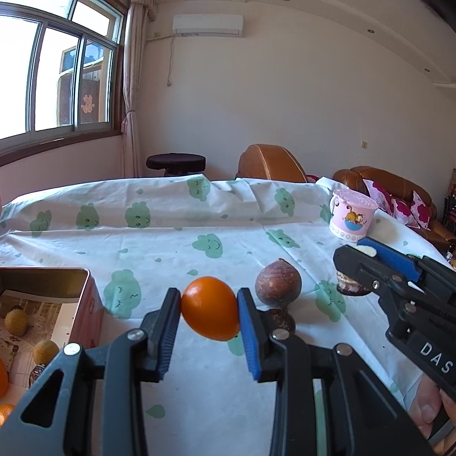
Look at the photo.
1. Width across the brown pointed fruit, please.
about 4.8 cm
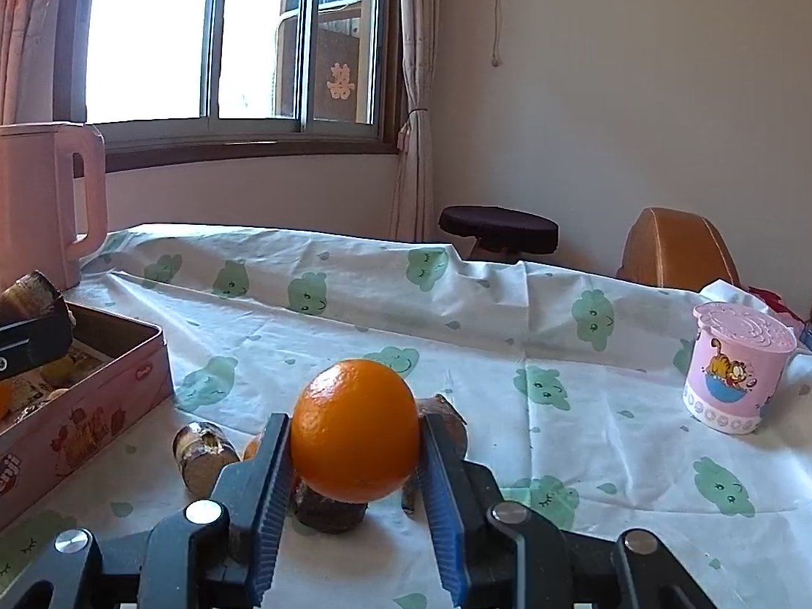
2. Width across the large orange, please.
about 3.3 cm
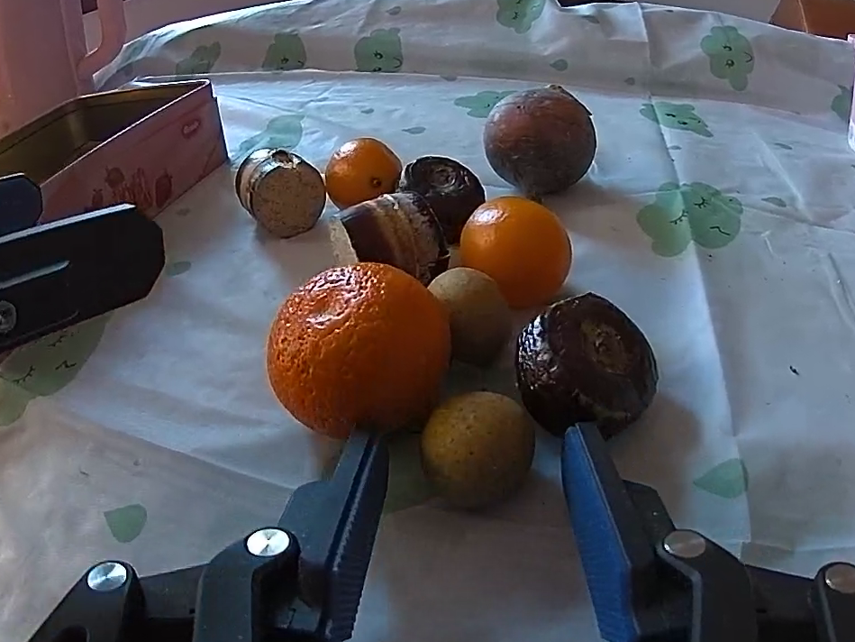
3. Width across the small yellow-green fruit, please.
about 2.5 cm
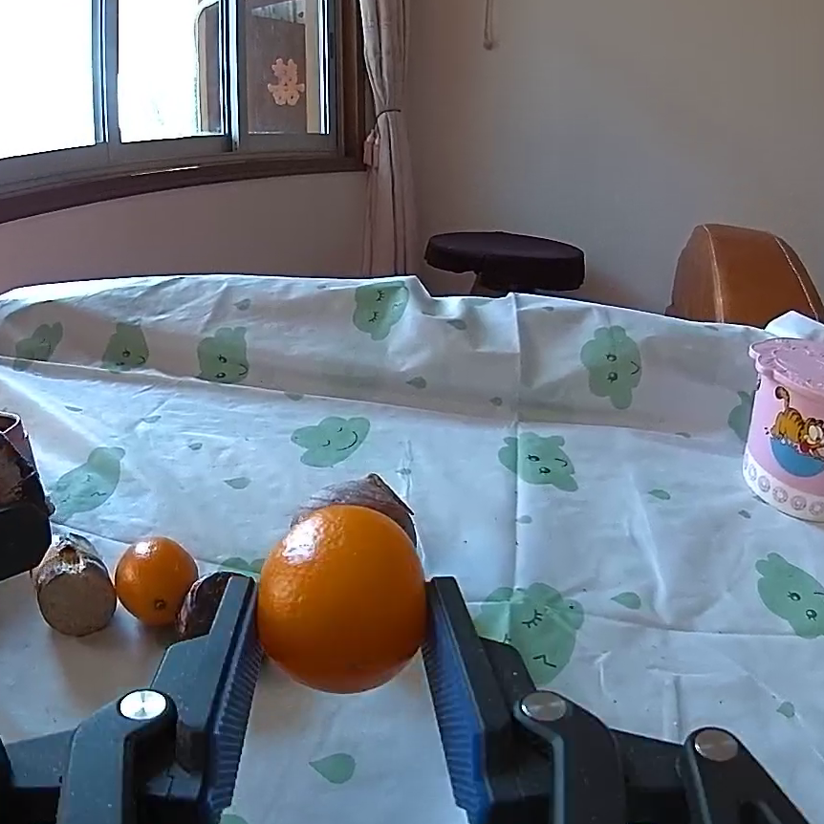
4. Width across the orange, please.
about 3.2 cm
